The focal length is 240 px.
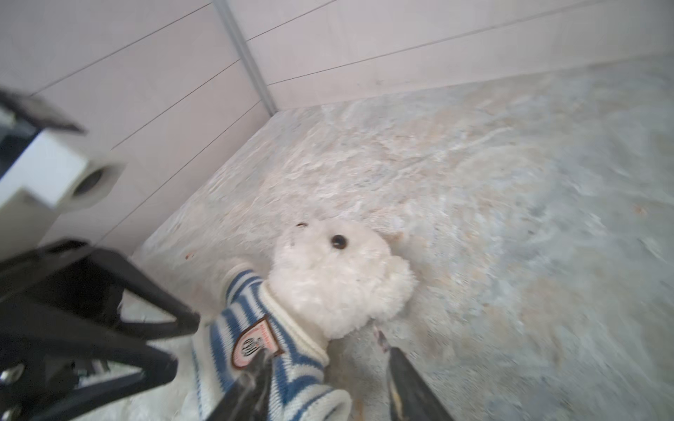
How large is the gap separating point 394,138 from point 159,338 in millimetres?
440

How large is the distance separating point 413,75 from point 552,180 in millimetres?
390

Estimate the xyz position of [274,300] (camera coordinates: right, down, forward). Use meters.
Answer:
(-0.044, 0.060, 0.206)

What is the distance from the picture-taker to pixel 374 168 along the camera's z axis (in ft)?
1.348

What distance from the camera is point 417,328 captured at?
0.755 feet

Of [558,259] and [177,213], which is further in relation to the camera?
[177,213]

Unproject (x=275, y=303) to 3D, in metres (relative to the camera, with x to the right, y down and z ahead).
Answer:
(-0.042, 0.061, 0.203)

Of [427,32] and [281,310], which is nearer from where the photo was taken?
[281,310]

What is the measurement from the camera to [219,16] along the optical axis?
2.199 feet

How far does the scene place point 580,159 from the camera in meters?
0.279

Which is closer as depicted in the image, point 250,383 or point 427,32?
point 250,383

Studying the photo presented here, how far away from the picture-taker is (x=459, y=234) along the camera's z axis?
0.902 ft

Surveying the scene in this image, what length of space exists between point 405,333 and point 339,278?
0.295ft

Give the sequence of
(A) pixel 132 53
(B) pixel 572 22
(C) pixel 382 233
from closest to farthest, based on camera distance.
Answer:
(C) pixel 382 233 → (B) pixel 572 22 → (A) pixel 132 53

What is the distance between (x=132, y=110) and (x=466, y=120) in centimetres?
72.2

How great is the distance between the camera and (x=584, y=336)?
18.3 centimetres

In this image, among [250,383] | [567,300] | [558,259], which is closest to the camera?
[250,383]

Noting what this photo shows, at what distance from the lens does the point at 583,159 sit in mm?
278

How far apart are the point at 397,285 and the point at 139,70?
2.407 ft

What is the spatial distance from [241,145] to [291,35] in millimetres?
333

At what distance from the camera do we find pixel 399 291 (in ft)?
0.692

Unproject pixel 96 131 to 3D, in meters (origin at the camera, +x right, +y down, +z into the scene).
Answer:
(-0.504, -0.200, 0.524)

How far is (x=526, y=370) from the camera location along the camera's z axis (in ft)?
0.602
